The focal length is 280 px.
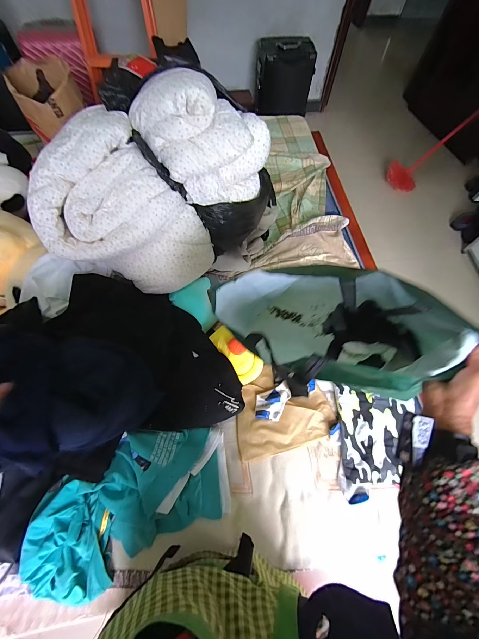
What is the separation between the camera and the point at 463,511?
0.308m

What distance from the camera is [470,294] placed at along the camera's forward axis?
1545mm

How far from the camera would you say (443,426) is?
14.27 inches

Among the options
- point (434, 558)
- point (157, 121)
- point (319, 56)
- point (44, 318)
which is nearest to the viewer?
point (434, 558)

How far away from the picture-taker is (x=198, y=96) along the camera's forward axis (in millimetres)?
546

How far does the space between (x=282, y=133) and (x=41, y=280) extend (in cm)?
121.2

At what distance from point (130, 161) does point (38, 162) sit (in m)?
0.186

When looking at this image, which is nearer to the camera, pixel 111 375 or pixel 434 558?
pixel 434 558

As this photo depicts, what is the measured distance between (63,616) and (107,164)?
984 mm

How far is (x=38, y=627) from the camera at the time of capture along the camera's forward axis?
57.7 centimetres

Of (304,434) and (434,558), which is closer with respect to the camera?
(434,558)

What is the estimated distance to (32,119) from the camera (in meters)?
0.995

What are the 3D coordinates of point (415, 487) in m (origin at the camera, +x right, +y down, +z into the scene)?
(0.222, 0.212, 0.348)

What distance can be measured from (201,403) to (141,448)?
196 millimetres

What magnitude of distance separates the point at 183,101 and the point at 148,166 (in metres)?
0.148

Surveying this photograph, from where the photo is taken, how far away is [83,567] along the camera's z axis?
0.604 metres

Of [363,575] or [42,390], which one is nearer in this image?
[42,390]

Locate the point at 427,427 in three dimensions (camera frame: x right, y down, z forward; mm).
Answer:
(239, 138, 350)

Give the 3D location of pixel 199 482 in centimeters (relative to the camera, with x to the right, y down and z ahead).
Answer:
(-10.0, 40.5, 68.7)

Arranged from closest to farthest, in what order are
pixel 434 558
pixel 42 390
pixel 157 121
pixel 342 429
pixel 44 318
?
pixel 434 558
pixel 42 390
pixel 157 121
pixel 44 318
pixel 342 429

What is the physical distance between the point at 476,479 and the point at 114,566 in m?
0.732

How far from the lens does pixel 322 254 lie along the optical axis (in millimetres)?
1023

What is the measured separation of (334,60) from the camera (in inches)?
75.76
